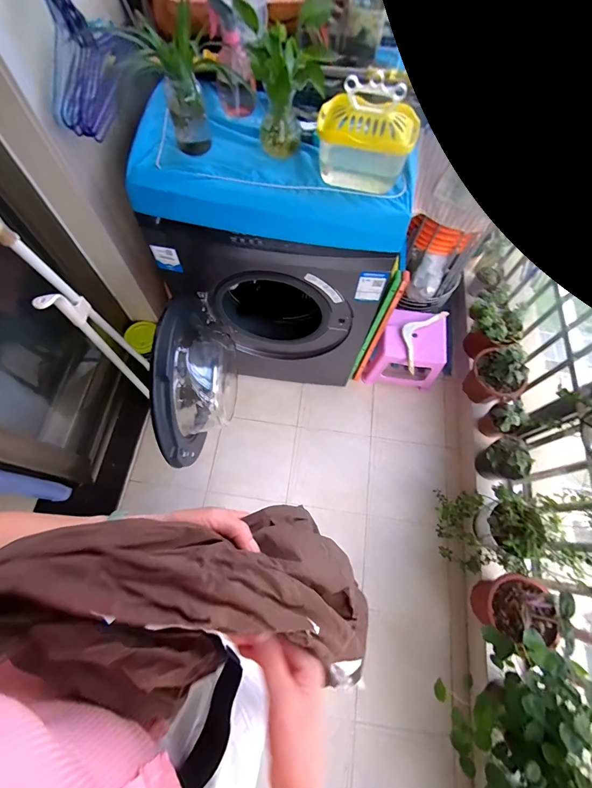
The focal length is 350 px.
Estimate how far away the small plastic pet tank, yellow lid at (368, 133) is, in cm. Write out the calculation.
Opposite edges: (375, 72), (375, 194)
Real size ≈ 23.5 cm
Size in the image = 194 - 72 = 122 px
Distance = focal length · real size / size in the image = 350 · 23.5 / 122 = 67.4 cm
